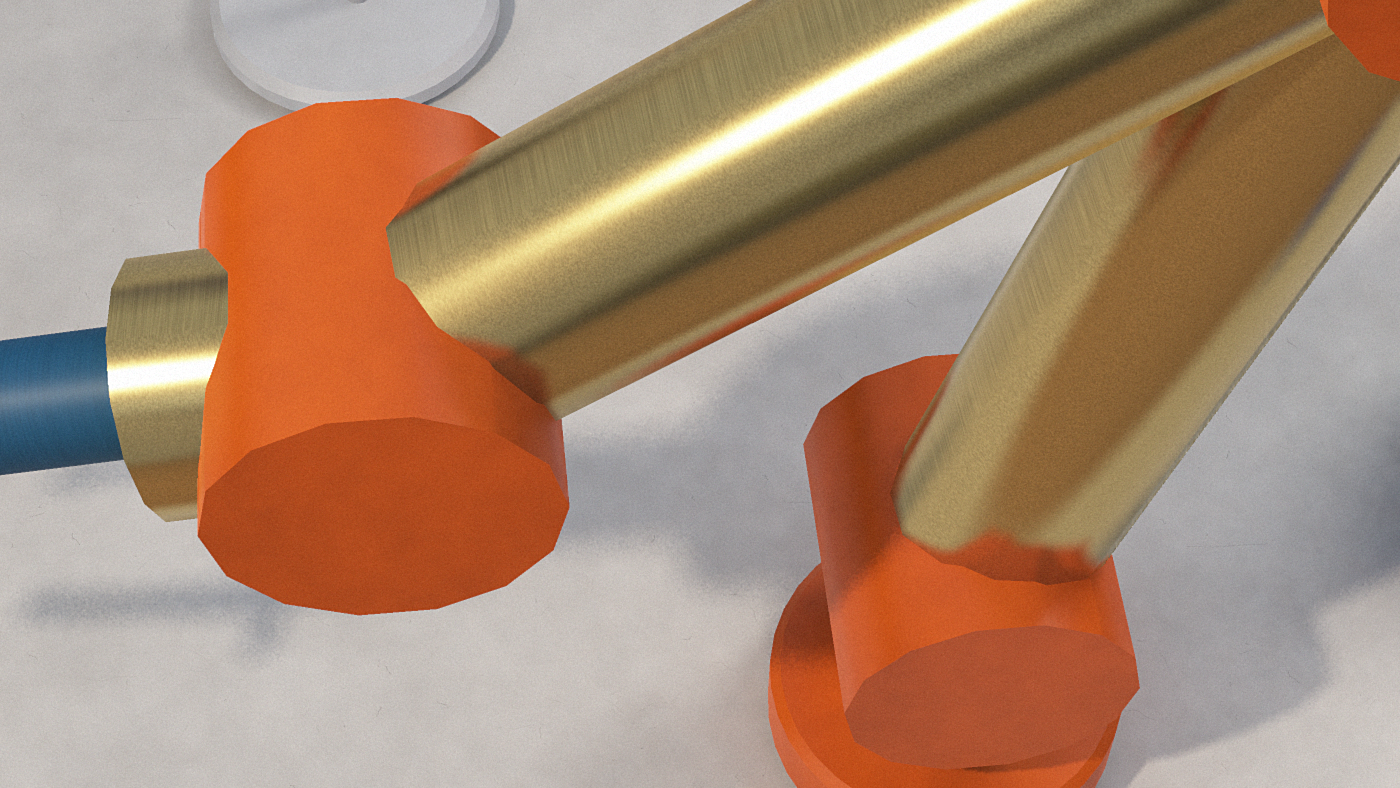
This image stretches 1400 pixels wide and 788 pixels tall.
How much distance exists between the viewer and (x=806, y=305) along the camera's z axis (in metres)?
1.19

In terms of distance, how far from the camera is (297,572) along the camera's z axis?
77.9cm

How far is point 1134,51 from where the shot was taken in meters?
0.68

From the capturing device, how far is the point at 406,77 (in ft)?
4.05

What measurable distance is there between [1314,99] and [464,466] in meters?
0.26

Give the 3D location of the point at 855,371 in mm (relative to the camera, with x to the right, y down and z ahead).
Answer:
(69, -10, 1164)

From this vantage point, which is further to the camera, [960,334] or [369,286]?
[960,334]

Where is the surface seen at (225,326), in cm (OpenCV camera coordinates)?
(-13.7, -2.0, 76.0)

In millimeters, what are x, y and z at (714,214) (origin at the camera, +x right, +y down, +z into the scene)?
(4, -49, 714)

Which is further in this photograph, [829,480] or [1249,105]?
[829,480]

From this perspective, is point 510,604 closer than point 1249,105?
No

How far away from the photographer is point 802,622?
3.449 feet

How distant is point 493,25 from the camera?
4.146ft

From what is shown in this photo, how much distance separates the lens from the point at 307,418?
2.365 ft

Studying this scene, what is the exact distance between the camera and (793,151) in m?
0.70

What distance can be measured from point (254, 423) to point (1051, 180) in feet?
1.92

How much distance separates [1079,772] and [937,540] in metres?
0.15

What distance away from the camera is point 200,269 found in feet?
2.54

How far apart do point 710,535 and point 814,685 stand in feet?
0.34

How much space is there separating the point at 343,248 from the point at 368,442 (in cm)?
6.1

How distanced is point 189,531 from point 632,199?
455 millimetres

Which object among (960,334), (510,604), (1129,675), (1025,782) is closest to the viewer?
(1129,675)

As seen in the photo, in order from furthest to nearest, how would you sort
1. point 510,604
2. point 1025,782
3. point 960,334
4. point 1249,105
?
point 960,334, point 510,604, point 1025,782, point 1249,105
